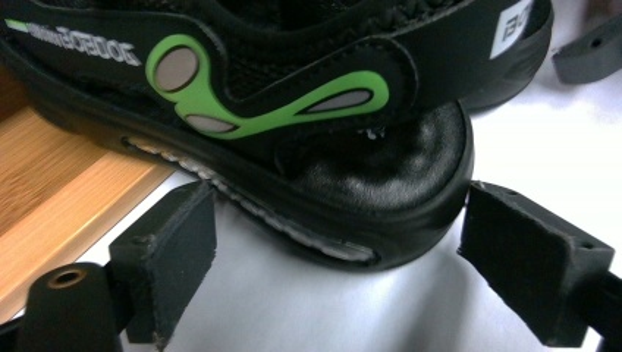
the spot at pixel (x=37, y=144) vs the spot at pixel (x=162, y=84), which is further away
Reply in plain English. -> The farther one is the spot at pixel (x=37, y=144).
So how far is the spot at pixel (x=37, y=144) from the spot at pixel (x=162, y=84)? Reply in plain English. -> About 3.5 in apart.
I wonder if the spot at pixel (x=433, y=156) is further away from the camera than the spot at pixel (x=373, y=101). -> yes
